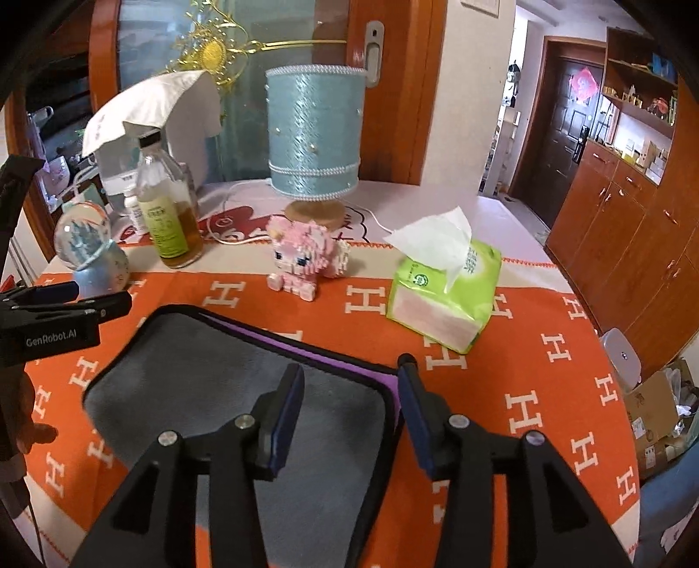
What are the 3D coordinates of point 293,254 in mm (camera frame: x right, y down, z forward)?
(-60, -48, 274)

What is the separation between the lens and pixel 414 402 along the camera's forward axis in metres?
0.091

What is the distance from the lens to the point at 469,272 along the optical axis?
0.247m

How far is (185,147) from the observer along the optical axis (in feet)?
1.298

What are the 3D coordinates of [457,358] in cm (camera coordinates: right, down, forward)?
(11.2, 6.2, 26.2)

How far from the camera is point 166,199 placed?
0.253 metres

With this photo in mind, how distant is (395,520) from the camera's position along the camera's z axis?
0.508ft

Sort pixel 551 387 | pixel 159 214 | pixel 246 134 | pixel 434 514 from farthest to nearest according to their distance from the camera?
pixel 246 134
pixel 159 214
pixel 551 387
pixel 434 514

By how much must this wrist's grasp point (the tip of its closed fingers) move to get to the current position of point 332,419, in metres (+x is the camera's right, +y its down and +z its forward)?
(-0.016, 0.061, 0.073)

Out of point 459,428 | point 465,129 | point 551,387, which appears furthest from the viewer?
point 465,129

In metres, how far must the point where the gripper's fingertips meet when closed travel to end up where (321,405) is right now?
0.100

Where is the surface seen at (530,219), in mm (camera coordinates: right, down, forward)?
(1852, -833, 2215)

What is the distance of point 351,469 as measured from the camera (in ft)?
0.565

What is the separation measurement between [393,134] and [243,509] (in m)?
0.618

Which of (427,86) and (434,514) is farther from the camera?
(427,86)

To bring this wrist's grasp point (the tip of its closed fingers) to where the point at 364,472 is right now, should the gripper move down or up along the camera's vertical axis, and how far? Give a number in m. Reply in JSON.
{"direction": "down", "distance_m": 0.092}

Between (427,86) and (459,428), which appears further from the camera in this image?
(427,86)

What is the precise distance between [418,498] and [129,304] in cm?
27.2

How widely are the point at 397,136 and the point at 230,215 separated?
15.14 inches

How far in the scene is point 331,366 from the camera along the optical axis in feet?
0.772

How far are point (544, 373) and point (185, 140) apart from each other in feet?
2.321

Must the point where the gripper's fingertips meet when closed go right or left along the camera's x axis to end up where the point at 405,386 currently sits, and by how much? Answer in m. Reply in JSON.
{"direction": "right", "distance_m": 0.021}

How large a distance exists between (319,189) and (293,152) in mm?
62

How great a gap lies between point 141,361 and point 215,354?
91 mm

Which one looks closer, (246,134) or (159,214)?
(159,214)

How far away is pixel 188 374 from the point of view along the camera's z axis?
216 millimetres

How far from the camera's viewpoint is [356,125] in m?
0.294
